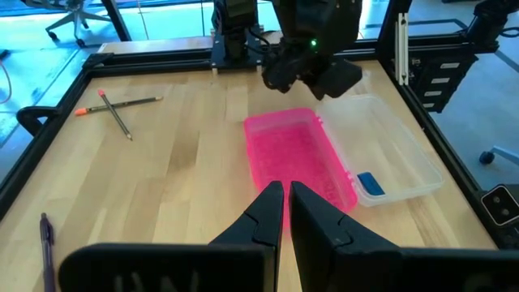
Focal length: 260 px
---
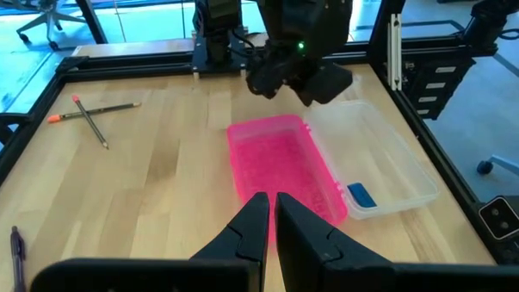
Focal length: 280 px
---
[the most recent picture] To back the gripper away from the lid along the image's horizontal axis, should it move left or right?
Left
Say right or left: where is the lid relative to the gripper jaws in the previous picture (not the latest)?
Right
